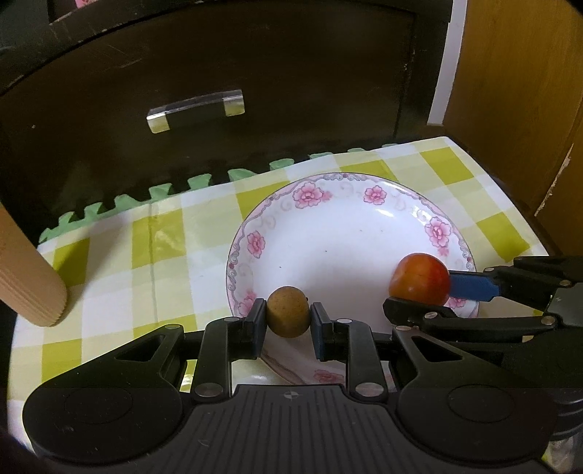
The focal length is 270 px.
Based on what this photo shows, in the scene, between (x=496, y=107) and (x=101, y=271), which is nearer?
(x=101, y=271)

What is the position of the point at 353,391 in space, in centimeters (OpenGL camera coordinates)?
(1.6, -3.7, -6.1)

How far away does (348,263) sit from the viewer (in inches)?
8.38

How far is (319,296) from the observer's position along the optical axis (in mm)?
197

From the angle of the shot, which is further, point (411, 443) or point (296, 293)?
point (296, 293)

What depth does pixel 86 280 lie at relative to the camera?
206mm

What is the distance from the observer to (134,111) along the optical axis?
20.5 cm

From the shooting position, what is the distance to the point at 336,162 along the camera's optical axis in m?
0.287

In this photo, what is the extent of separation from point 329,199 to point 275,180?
2.68 inches

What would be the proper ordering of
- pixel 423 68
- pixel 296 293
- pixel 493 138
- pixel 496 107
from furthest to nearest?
pixel 493 138 > pixel 496 107 > pixel 423 68 > pixel 296 293

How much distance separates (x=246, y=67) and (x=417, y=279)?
0.739ft

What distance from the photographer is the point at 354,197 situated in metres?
0.235

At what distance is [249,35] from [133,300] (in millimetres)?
249

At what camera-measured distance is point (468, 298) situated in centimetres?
15.4

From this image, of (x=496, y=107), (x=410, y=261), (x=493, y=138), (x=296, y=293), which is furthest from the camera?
(x=493, y=138)

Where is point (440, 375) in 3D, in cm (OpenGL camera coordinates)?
(4.1, -3.5, -6.0)

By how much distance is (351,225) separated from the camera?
0.231 metres

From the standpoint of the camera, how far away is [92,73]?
0.158 meters

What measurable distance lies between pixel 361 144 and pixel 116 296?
0.310m

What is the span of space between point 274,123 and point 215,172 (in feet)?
0.276

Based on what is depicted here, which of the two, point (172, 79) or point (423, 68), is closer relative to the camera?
point (172, 79)

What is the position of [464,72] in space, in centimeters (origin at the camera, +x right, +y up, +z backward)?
(53.3, 53.4, -58.2)

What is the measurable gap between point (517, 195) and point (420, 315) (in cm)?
69.6
